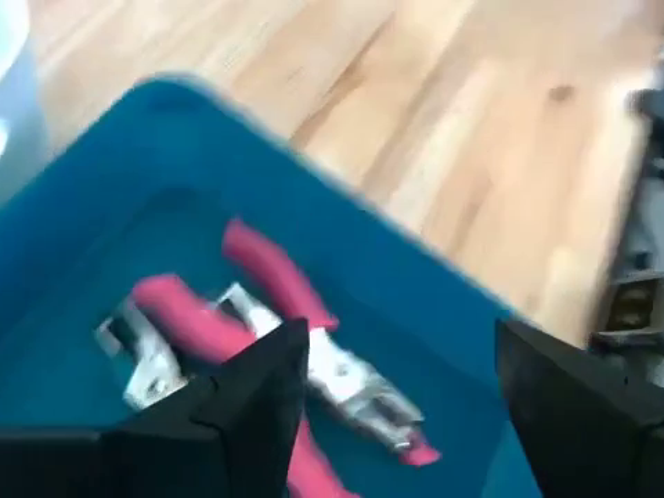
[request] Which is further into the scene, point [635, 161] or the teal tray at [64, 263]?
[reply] Point [635, 161].
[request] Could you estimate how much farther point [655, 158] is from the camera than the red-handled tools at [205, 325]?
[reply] Approximately 17.1 cm.
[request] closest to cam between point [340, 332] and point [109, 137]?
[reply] Point [109, 137].
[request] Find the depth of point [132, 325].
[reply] Approximately 20.3 cm.
